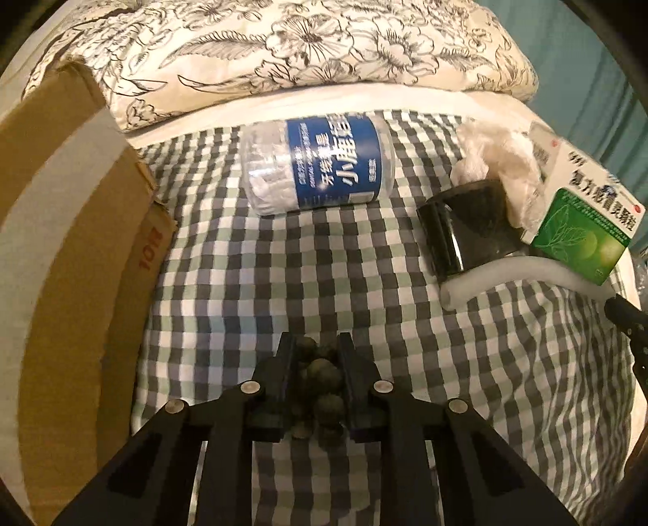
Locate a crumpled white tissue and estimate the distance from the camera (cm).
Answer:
[498,158], 10.8 cm

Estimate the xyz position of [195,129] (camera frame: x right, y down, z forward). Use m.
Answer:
(-0.149, -0.161, 0.237)

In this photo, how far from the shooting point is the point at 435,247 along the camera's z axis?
138 millimetres

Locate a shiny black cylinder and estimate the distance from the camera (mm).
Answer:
(466, 227), 124 mm

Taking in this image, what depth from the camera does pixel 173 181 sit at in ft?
0.623

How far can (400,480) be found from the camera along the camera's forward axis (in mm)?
38

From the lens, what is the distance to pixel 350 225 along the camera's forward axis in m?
0.165

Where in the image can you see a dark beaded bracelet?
(324, 381)

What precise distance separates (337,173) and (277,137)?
0.041 metres

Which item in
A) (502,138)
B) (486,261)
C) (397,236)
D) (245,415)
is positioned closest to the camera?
(245,415)

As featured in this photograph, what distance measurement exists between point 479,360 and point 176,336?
0.185m

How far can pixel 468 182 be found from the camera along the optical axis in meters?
0.122

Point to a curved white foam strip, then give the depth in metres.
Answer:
(519, 275), 0.125 metres

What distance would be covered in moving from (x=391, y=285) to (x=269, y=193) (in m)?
0.090

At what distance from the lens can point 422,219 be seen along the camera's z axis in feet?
0.471

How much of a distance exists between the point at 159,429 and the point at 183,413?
0.034 feet

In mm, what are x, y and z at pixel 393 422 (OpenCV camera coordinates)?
(20, 45, 58)

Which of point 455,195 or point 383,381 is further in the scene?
point 455,195

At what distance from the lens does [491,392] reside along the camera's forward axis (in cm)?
10.8

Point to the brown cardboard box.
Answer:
(69, 259)

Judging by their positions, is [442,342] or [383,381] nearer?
[383,381]

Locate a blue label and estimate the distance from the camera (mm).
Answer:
[316, 162], 129 mm

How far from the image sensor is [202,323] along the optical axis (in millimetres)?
133
